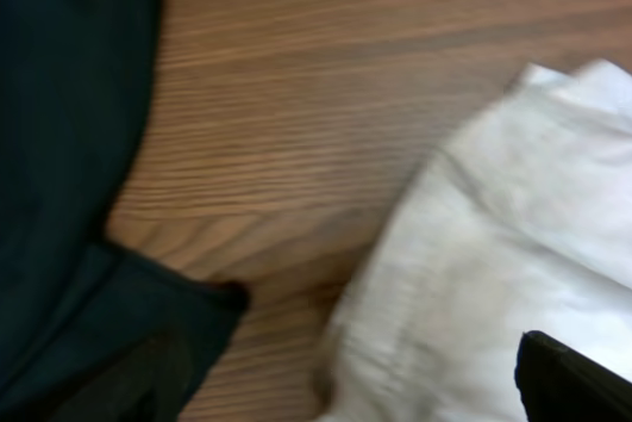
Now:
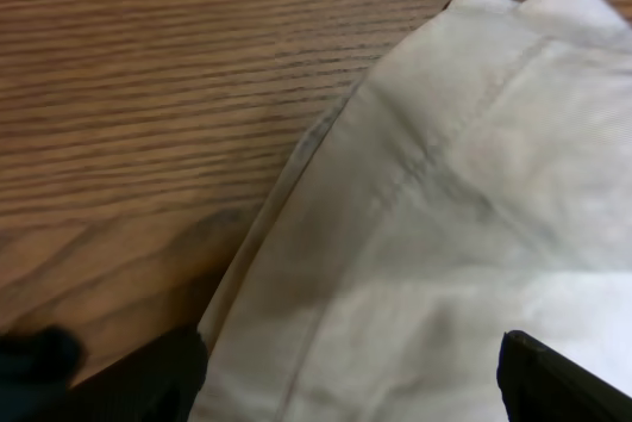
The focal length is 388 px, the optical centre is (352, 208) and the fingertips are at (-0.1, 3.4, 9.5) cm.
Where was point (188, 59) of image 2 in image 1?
[331, 109]
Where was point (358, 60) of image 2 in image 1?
[448, 111]
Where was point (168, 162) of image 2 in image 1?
[315, 176]
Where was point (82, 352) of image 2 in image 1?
[249, 299]
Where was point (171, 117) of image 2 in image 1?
[319, 146]
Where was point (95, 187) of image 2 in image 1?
[267, 190]
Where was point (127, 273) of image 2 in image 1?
[285, 248]
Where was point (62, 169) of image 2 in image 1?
[247, 178]
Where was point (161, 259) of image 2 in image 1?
[307, 239]
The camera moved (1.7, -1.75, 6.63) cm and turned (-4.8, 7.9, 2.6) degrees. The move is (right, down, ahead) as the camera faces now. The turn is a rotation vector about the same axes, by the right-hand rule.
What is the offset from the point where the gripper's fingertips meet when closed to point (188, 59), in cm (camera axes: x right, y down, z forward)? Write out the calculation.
In image 1: (331, 109)
Lens distortion: small
Without the rotation = (331, 109) rotated by (4.8, -7.9, -2.6) degrees = (270, 74)
Disparity in x = 270 - 188 = 82 px
Pixels from centre = 270 - 352 = -82 px
Depth = (focal length * move right - pixels from centre * move ahead) / disparity = (388 * 1.7 - (-82) * 6.63) / 82 = (659.6 - (-543.66)) / 82 = 1203.26 / 82 = 14.7 cm
Right of the camera = (x - centre x) * depth / focal length = (188 - 352) * 14.7 / 388 = -6.2 cm
Down from the camera = (y - centre y) * depth / focal length = (59 - 208) * 14.7 / 388 = -5.6 cm
From the fingertips = (right, down, depth) - fingertips = (-6.2, -5.6, 14.7) - (-0.1, 3.4, 9.5) = (-6.1, -9.0, 5.2) cm
Would closing now pinch that exact spot? no
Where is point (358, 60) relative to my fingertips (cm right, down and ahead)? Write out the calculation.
In image 1: (448, 111)
Lens distortion: small
Without the rotation = (448, 111) rotated by (4.8, -7.9, -2.6) degrees = (389, 75)
Disparity in x = 389 - 358 = 31 px
Pixels from centre = 389 - 352 = 37 px
Depth = (focal length * move right - pixels from centre * move ahead) / disparity = (388 * 1.7 - 37 * 6.63) / 31 = (659.6 - 245.31) / 31 = 414.29 / 31 = 13.4 cm
Right of the camera = (x - centre x) * depth / focal length = (358 - 352) * 13.4 / 388 = 0.2 cm
Down from the camera = (y - centre y) * depth / focal length = (60 - 208) * 13.4 / 388 = -5.1 cm
From the fingertips = (right, down, depth) - fingertips = (0.2, -5.1, 13.4) - (-0.1, 3.4, 9.5) = (0.3, -8.5, 3.9) cm
Would closing now pinch that exact spot? no
